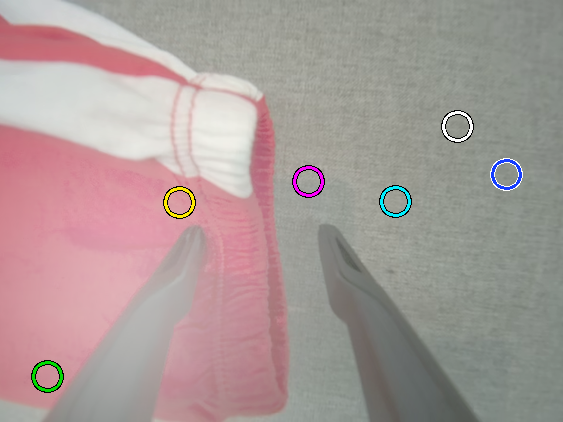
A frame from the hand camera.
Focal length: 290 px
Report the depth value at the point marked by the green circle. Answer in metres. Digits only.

0.111

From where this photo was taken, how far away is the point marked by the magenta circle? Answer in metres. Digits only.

0.114

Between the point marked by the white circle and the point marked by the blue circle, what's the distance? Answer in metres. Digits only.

0.026

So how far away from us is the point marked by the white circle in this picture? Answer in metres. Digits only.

0.116

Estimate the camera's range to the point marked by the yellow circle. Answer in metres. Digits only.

0.107

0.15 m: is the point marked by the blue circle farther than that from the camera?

nope

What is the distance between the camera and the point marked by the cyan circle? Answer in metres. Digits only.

0.116

